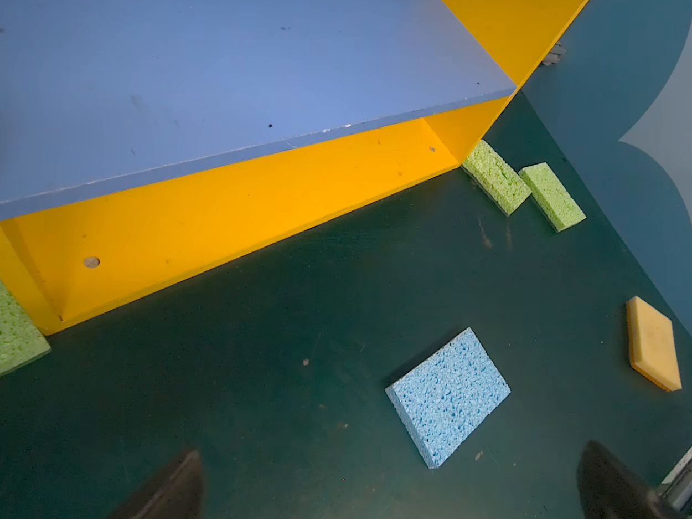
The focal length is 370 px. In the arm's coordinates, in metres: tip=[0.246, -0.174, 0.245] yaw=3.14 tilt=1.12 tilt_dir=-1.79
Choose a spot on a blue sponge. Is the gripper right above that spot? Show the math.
Blue sponge: pixel (447, 395)
Spot straight below the gripper: (250, 503)
Error right in the picture: about 0.163 m
Error up in the picture: about 0.081 m
Picture right, in the arm's axes = (cos(yaw), sin(yaw)) = (cos(3.14), sin(3.14)) = (-1.000, 0.002)
Picture up, in the arm's axes = (-sin(yaw), cos(yaw)) = (-0.002, -1.000)
Move = error right * picture right + error up * picture up = 0.163 * (-1.000, 0.002) + 0.081 * (-0.002, -1.000) = (-0.163, -0.081) m
Target = tip + move = (0.246, -0.174) + (-0.163, -0.081) = (0.083, -0.255) m
Length of the move = sqrt((-0.163)^2 + (-0.081)^2) = 0.182 m
Lined up (within 0.02 m)? 0.182 >= 0.02, so no
